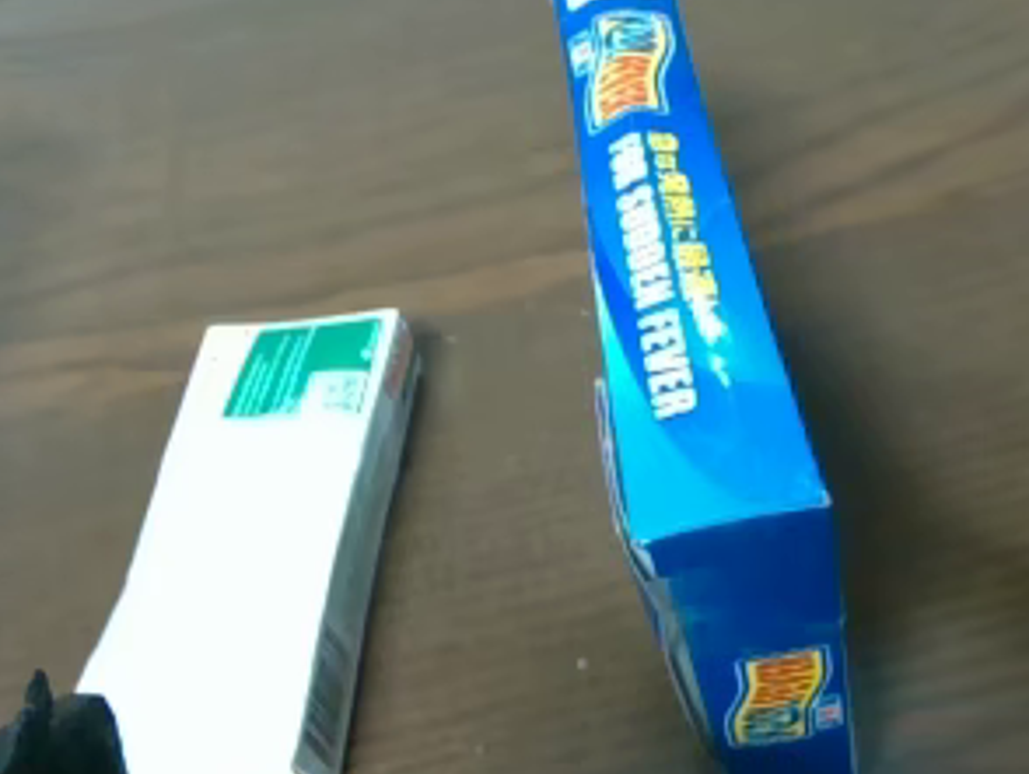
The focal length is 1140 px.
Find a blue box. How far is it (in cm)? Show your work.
Location: (705, 443)
Edge pixels: (599, 392), (774, 340)
Span in the image = √((774 − 599)² + (392 − 340)²) = 183 px
True span ≈ 2.5 cm
Distance from the camera = focal length × true span ÷ span in the image = 1140 × 2.5 ÷ 183 = 15.6 cm
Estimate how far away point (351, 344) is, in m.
0.278
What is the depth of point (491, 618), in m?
0.251
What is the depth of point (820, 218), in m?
0.320
